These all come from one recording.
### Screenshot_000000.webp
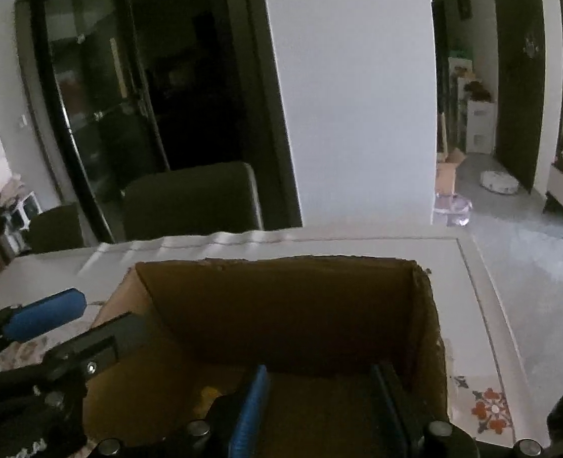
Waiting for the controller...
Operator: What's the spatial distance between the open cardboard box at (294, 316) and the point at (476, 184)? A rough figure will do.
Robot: About 256 centimeters.
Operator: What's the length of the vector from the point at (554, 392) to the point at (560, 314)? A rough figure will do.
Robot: About 46 centimeters.
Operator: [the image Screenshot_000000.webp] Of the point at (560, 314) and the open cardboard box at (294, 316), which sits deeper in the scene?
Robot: The point at (560, 314).
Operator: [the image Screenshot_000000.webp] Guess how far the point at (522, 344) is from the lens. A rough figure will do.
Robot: About 94 centimeters.
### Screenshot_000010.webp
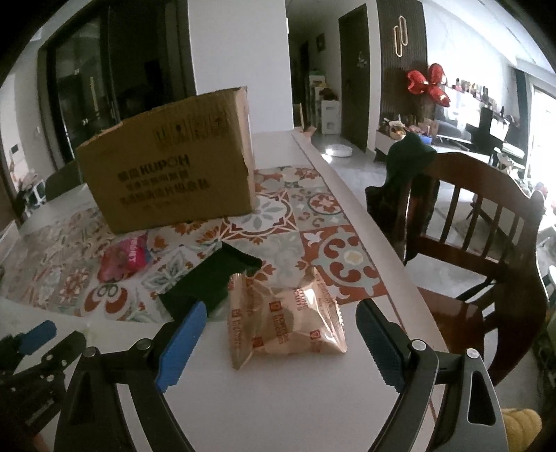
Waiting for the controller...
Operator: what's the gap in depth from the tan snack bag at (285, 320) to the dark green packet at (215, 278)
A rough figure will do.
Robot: About 6 centimeters.
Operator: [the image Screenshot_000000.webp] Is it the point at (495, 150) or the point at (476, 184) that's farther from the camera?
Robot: The point at (495, 150).
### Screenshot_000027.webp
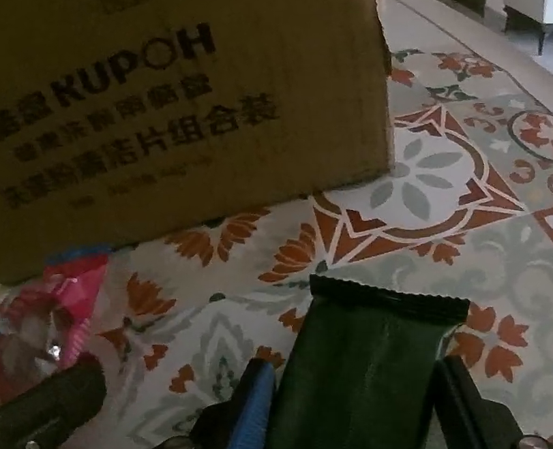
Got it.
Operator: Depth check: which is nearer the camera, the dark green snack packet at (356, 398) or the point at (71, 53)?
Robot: The dark green snack packet at (356, 398).
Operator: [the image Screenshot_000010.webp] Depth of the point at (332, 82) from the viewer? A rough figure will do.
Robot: About 285 centimeters.
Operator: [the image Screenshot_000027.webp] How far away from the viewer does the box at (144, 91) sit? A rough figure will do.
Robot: About 14 centimeters.
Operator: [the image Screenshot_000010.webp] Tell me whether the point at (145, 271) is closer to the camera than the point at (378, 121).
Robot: Yes.
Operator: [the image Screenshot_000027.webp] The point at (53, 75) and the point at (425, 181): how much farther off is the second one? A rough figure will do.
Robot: About 5 centimeters.
